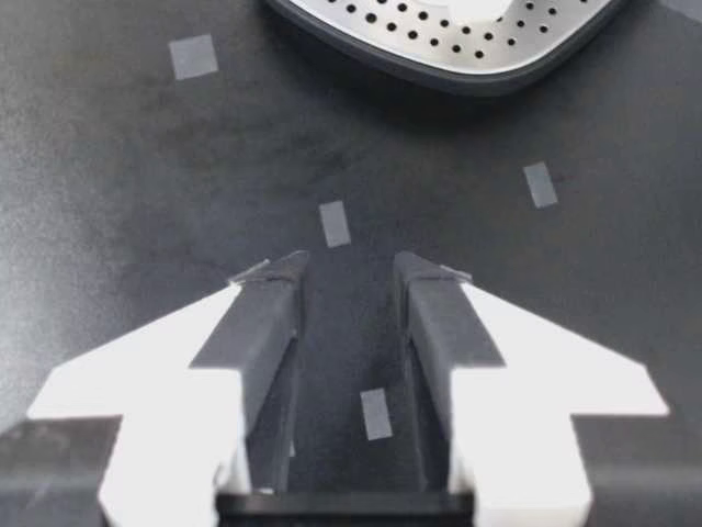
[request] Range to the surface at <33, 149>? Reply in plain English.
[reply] About 30.1 cm.
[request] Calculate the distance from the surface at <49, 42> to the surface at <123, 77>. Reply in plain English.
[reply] About 3.8 cm.
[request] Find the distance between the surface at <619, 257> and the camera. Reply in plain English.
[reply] About 29.1 cm from the camera.
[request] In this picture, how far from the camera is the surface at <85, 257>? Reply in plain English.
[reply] About 29.1 cm from the camera.
